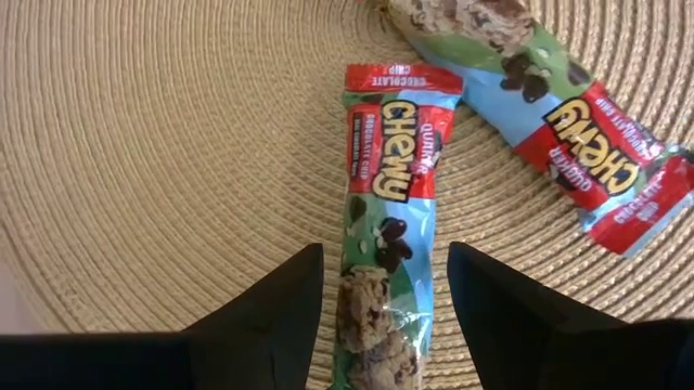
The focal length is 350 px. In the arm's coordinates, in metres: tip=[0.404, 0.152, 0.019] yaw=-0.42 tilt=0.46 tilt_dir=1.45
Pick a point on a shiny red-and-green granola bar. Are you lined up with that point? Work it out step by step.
Shiny red-and-green granola bar: pixel (386, 234)
Going straight down, the gripper lands at: (386, 254)
Gap right in the picture ≈ 0.000 m
Gap up in the picture ≈ 0.007 m
Picture right, in the arm's axes = (cos(yaw), sin(yaw)) = (cos(-0.42), sin(-0.42)) = (0.913, -0.408)
Picture up, in the arm's axes = (-sin(yaw), cos(yaw)) = (0.408, 0.913)
Move = gap right × picture right + gap up × picture up = 0.000 × (0.913, -0.408) + 0.007 × (0.408, 0.913) = (0.003, 0.006) m
Goal = tip + move = (0.404, 0.152) + (0.003, 0.006) = (0.407, 0.158) m
Distance to move = √(0.003² + 0.006²) = 0.007 m
Lined up (within 0.02 m)? 0.007 < 0.02, so yes
